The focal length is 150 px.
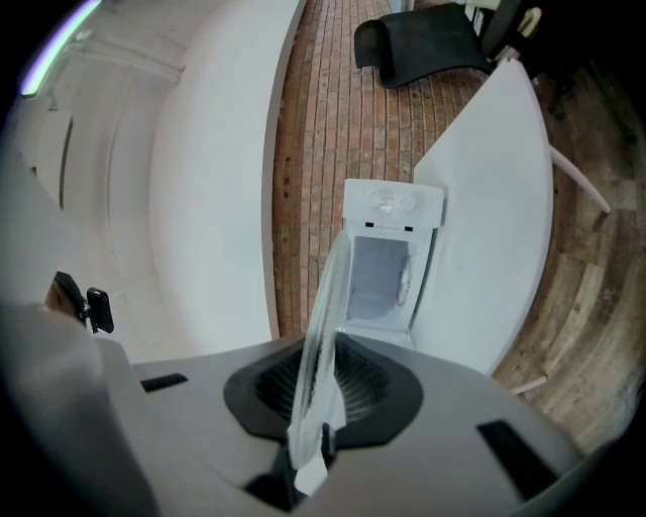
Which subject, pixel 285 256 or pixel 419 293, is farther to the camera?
pixel 285 256

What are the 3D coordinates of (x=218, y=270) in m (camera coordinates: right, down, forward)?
(-0.672, 0.081, 0.853)

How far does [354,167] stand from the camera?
66.5 centimetres

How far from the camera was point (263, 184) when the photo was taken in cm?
67.6

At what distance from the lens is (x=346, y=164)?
670 millimetres

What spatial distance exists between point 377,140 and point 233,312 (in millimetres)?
1306

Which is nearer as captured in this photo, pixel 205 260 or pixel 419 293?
pixel 419 293

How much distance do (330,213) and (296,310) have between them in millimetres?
637

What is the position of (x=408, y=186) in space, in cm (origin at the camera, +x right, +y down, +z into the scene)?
(19.4, -16.6, 31.2)

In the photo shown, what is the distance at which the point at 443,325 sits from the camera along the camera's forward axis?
0.857 ft

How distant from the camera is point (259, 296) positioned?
812 mm

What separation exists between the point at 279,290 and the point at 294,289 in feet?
0.364

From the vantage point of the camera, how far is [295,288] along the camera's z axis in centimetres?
91.1

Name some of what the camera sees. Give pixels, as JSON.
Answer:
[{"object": "plate", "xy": [325, 313]}]

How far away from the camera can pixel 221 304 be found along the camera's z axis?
0.929 meters

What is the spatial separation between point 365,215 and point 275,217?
61.3 centimetres

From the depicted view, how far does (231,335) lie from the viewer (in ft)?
3.286

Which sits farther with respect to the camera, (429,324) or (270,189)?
(270,189)
